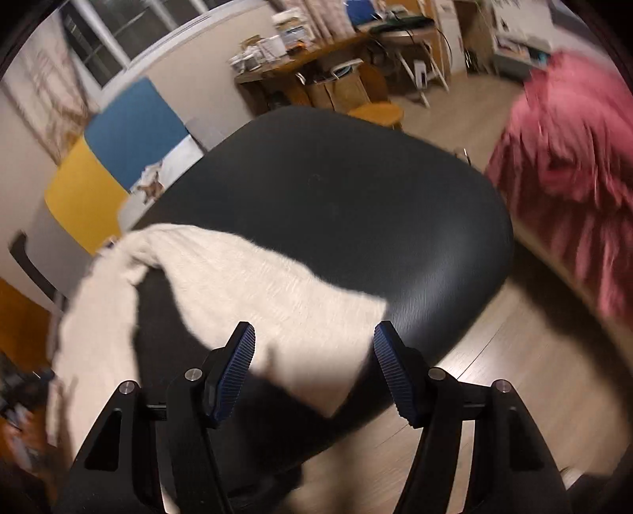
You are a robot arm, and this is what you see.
Input: Give the depth of the black worktop near [356, 198] relative to the camera. I need it in cm. Round it. Number only.
Output: 24
Input: Give the depth of the surface at [188, 140] relative to the camera. I need it in cm. Round it. Number only.
Output: 81
Input: Give the depth of the surface at [324, 267] relative to the camera. I need it in cm. Round it. Number only.
Output: 21
Input: Give the depth of the surface at [493, 166] relative to the camera. I need it in cm. Round it. Number only.
Output: 43
Input: Give the depth of the surface at [216, 142] relative to the camera. I need it in cm. Round it. Number only.
Output: 59
